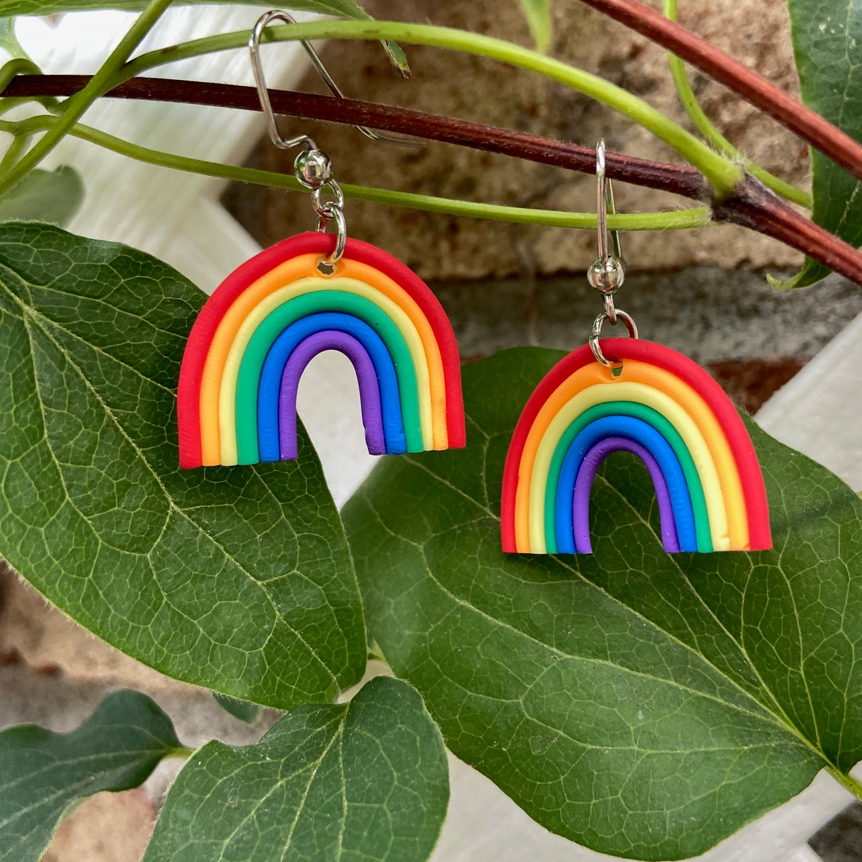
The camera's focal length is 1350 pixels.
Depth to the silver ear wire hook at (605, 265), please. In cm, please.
13.4
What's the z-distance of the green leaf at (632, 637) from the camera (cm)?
13.1
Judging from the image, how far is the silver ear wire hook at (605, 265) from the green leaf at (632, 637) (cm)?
3.7
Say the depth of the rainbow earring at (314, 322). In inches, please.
5.1
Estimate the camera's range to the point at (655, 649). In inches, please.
5.2
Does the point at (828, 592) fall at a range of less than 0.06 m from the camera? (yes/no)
no
